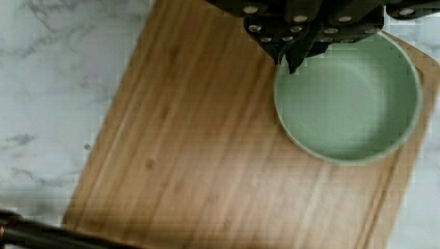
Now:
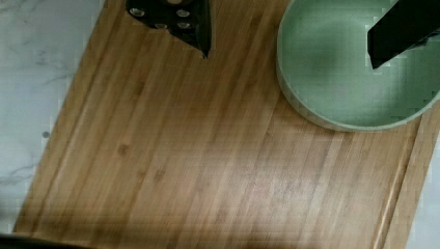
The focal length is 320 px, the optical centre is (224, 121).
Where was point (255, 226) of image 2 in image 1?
[256, 235]
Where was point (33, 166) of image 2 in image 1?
[76, 173]
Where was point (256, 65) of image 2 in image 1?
[263, 99]
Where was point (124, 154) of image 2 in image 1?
[150, 167]
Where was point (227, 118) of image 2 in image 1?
[236, 143]
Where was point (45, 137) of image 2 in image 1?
[86, 149]
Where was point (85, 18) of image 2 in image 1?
[122, 50]
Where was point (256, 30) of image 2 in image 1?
[264, 69]
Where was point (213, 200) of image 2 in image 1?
[221, 211]
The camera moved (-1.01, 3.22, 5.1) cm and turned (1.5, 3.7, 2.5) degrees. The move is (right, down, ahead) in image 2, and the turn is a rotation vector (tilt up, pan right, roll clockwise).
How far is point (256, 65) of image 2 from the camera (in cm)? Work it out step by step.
In image 1: (263, 99)
Lens distortion: small
With the camera's turn undone = (263, 99) rotated by (-1.5, -3.7, -2.5) degrees = (241, 106)
Parallax in y = 106 - 65 = 41 px
Pixels from centre = 106 - 121 = -15 px
Depth = (focal length * move down - pixels from centre * move ahead) / parallax = (320 * 3.22 - (-15) * 5.1) / 41 = (1030.4 - (-76.5)) / 41 = 1106.9 / 41 = 27.0 cm
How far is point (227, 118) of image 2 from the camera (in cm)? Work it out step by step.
In image 1: (236, 143)
Lens distortion: small
With the camera's turn undone = (236, 143) rotated by (-1.5, -3.7, -2.5) degrees = (216, 151)
Parallax in y = 151 - 118 = 33 px
Pixels from centre = 151 - 121 = 30 px
Depth = (focal length * move down - pixels from centre * move ahead) / parallax = (320 * 3.22 - 30 * 5.1) / 33 = (1030.4 - 153) / 33 = 877.4 / 33 = 26.6 cm
